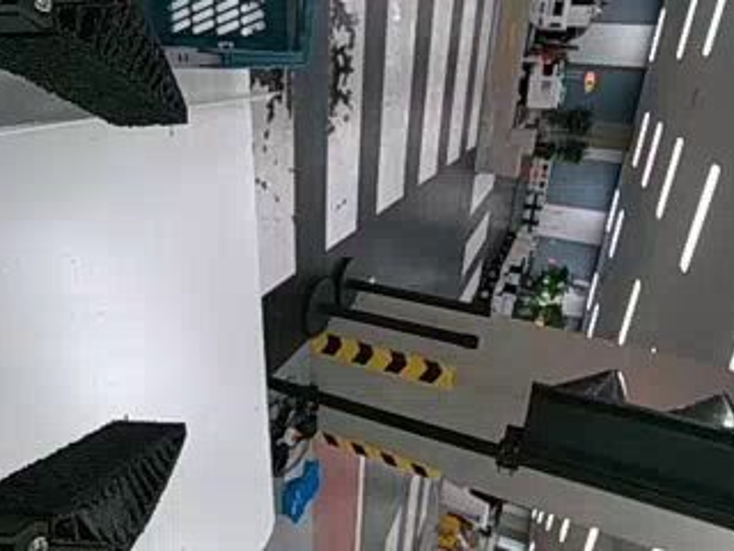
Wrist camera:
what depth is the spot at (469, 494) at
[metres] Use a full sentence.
The picture puts the spot at (469, 494) at a depth of 8.65 m.
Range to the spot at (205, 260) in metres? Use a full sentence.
The spot at (205, 260) sits 0.60 m from the camera.
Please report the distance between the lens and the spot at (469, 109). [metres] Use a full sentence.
The scene depth at the spot at (469, 109) is 5.39 m.
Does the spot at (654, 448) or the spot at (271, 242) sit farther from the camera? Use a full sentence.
Of the two, the spot at (654, 448) and the spot at (271, 242), the farther is the spot at (271, 242).
